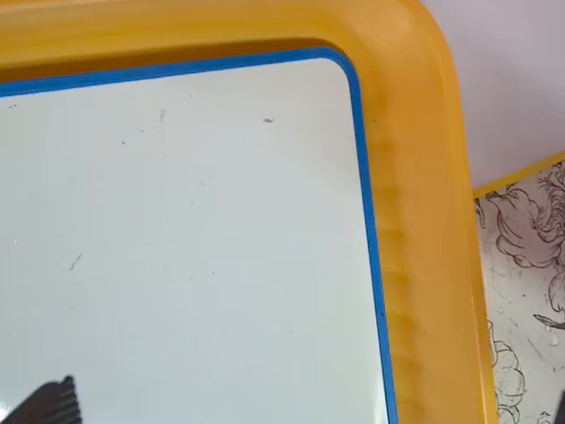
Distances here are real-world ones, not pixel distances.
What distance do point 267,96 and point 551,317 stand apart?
229 millimetres

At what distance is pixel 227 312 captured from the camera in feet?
0.91

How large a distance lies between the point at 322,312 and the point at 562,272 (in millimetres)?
165

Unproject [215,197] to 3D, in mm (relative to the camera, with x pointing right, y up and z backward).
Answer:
(-33, 8, -265)

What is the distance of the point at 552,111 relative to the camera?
1.030 ft

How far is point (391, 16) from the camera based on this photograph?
0.21m

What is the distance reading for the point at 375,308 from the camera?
0.983 feet

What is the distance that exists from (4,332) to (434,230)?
193 millimetres

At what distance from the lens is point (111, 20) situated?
197mm

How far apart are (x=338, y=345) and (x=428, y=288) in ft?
0.21

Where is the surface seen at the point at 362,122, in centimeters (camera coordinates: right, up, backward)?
(4.2, 4.4, -27.1)

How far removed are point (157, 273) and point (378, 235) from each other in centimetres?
11.3

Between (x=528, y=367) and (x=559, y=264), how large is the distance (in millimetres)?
64

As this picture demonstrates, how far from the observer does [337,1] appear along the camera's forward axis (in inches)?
8.33

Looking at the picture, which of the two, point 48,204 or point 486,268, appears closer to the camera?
point 48,204

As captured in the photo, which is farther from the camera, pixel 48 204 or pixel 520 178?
pixel 520 178

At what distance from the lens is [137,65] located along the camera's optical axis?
24.3 cm

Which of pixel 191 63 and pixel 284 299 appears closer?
pixel 191 63

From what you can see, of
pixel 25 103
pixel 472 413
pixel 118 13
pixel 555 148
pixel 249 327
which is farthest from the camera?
pixel 555 148

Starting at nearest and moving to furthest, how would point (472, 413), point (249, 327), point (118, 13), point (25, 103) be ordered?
point (118, 13)
point (25, 103)
point (472, 413)
point (249, 327)

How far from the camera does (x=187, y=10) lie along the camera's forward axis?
19.9 cm

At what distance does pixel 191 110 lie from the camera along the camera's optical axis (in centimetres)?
25.3

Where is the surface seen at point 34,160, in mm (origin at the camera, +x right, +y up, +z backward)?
(-107, 23, -238)
